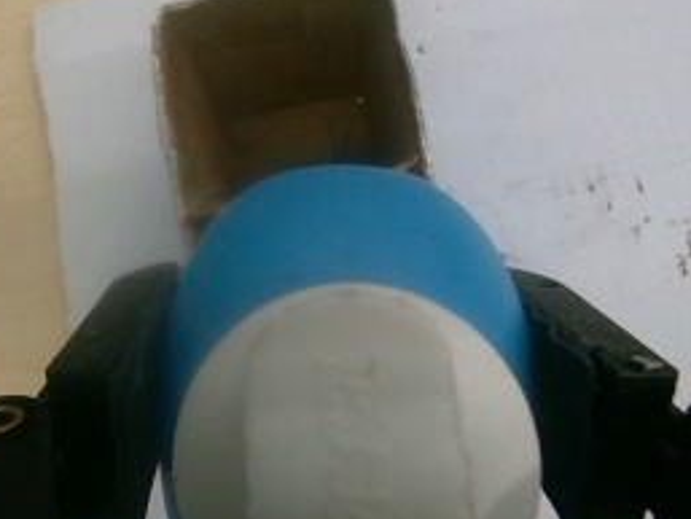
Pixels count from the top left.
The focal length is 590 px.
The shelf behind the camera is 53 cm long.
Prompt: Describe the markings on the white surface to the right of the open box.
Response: It has small, scattered dark specks and faint smudges.

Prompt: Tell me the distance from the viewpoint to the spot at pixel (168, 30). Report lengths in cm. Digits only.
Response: 25.7

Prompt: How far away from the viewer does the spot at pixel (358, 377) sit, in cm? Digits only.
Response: 6.4

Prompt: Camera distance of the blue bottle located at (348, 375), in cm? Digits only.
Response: 6.4

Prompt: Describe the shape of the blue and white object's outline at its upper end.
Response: It is rounded, curving like a dome.

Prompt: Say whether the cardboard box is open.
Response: Yes, the cardboard box is open.

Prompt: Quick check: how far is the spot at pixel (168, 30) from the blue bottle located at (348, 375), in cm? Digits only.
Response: 23.8

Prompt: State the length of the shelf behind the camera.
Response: The shelf behind the camera is 53 cm long.

